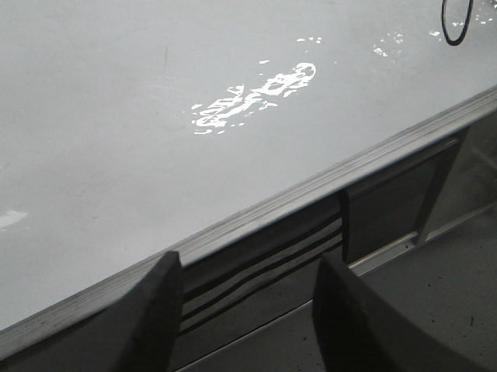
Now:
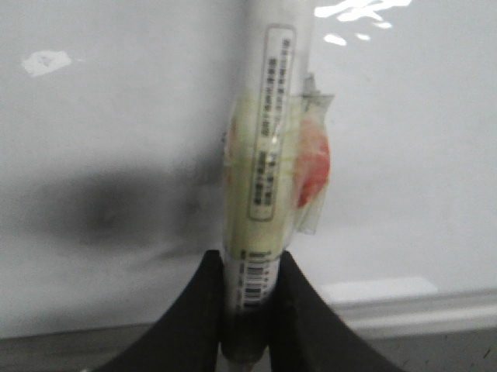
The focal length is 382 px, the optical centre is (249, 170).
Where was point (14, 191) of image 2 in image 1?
[52, 195]
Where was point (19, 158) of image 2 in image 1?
[52, 176]
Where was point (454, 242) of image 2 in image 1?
[280, 159]
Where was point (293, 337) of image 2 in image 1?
on the gripper
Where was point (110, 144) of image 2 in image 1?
[95, 157]
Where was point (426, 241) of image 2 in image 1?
[267, 163]
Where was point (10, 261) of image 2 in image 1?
[56, 240]
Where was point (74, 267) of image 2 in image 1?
[91, 233]
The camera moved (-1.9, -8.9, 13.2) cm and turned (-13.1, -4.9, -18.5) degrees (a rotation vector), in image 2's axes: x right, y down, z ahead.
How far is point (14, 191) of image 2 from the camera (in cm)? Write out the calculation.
Match in image 1: (52, 195)
Lens distortion: small
Without the rotation = (52, 195) rotated by (13.1, 4.9, 18.5) degrees = (102, 51)
Shift in y = 51 − 191 = -140 px
Pixels from centre = 51 − 170 = -119 px
Depth = (focal length × move down − pixels from centre × move ahead) / shift = (382 × (-8.9) − (-119) × 13.2) / (-140) = (-3399.8 − (-1570.8)) / (-140) = -1829 / (-140) = 13.1 cm
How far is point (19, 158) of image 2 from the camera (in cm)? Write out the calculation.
Match in image 1: (52, 176)
Lens distortion: small
Without the rotation = (52, 176) rotated by (13.1, 4.9, 18.5) degrees = (106, 32)
Shift in y = 32 − 158 = -126 px
Pixels from centre = 32 − 170 = -138 px
Depth = (focal length × move down − pixels from centre × move ahead) / shift = (382 × (-8.9) − (-138) × 13.2) / (-126) = (-3399.8 − (-1821.6)) / (-126) = -1578.2 / (-126) = 12.5 cm
